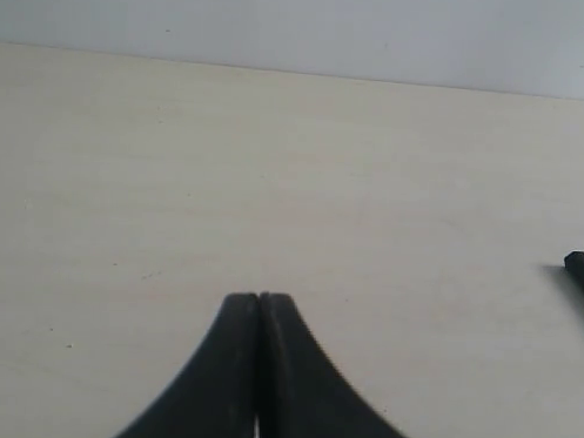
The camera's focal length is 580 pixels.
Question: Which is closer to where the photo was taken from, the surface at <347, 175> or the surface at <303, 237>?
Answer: The surface at <303, 237>

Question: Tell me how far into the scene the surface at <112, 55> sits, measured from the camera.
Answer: 64.2 cm

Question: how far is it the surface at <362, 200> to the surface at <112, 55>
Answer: 35.2 cm

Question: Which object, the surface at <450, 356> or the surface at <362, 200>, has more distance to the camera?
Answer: The surface at <362, 200>

